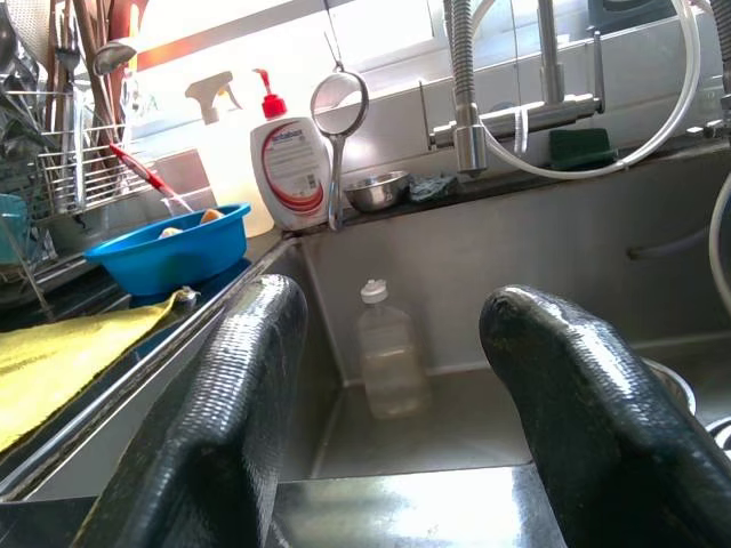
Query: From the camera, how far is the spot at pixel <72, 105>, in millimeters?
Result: 500 millimeters
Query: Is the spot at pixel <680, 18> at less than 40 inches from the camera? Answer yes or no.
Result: Yes
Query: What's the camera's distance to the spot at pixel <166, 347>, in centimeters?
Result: 31.0 centimeters
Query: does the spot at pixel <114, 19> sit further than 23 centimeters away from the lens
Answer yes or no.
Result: Yes
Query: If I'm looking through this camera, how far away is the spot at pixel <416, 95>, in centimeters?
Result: 54.5 centimeters
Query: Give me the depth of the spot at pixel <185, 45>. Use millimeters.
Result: 576 millimeters
